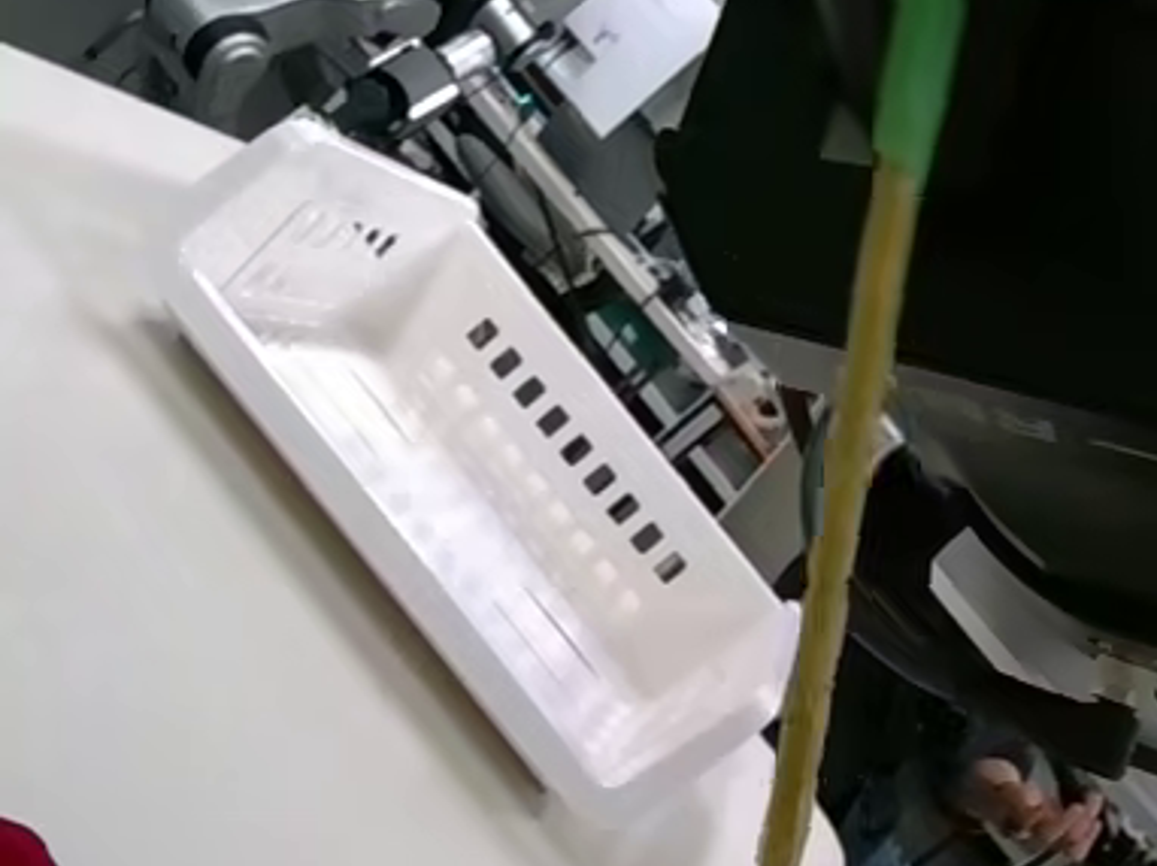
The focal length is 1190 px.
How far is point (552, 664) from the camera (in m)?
0.680
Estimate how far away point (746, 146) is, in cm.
12.3
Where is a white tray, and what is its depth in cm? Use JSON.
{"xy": [458, 461], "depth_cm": 77.4}
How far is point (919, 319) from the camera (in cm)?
11.4
